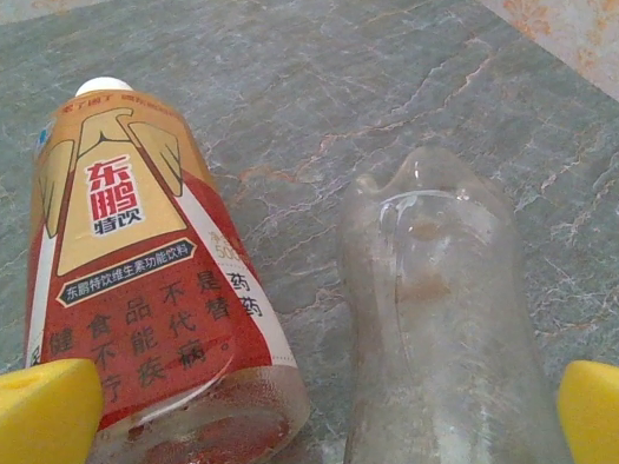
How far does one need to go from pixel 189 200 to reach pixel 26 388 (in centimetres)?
7.5

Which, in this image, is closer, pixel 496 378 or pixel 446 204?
pixel 496 378

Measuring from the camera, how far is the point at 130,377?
106mm

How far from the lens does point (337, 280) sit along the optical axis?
19.3cm

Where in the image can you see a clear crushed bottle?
(453,331)

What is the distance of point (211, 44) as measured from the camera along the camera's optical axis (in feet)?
1.07

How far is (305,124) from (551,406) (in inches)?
7.09

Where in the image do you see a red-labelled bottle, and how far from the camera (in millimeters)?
(135, 284), 122 millimeters

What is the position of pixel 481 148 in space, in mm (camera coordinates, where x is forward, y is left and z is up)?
(232, -89, 43)

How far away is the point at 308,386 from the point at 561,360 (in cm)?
9.1

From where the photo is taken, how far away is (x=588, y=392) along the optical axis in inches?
3.31

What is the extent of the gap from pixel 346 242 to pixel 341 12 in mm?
217

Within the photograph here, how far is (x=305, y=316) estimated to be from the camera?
18.4cm

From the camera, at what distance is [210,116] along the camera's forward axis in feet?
0.89

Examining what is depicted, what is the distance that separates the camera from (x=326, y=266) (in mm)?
198

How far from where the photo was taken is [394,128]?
0.818 feet

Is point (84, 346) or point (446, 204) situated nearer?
point (84, 346)

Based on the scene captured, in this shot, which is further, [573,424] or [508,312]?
[508,312]

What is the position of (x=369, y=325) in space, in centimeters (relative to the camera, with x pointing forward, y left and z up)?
(17.9, -2.3, -3.6)
